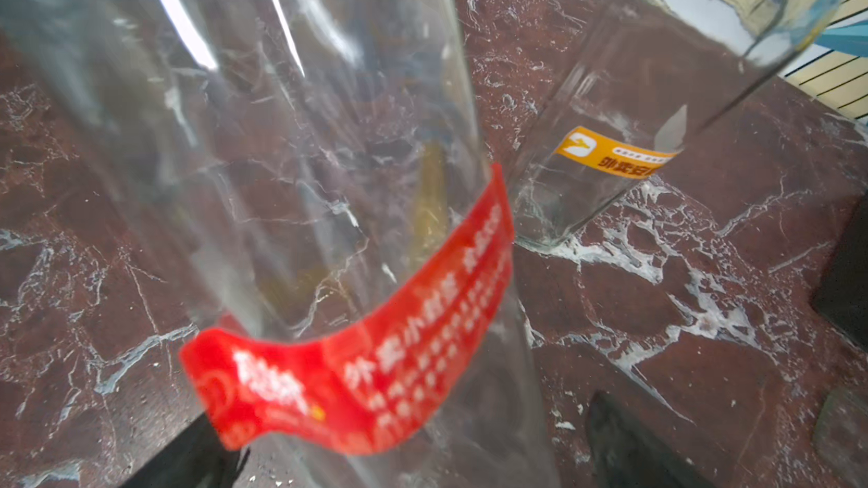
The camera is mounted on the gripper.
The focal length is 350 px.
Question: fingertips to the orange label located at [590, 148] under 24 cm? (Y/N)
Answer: Y

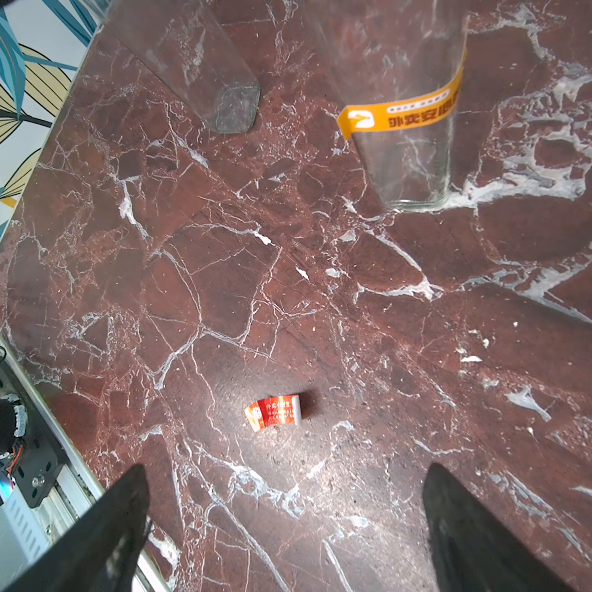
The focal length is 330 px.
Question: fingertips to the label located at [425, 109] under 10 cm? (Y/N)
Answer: N

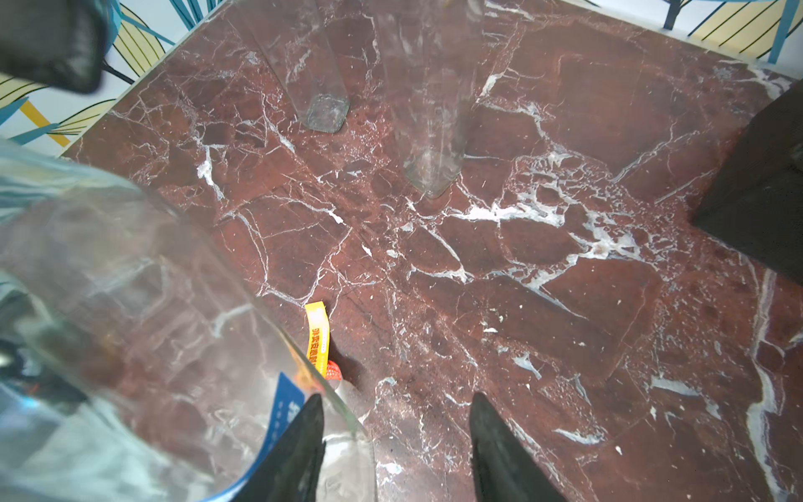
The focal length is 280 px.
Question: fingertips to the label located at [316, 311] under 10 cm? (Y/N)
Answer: N

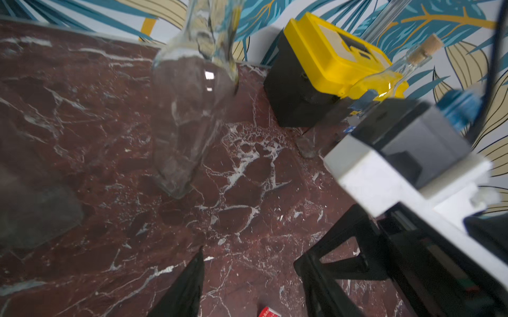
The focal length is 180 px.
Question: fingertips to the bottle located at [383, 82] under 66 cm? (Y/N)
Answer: Y

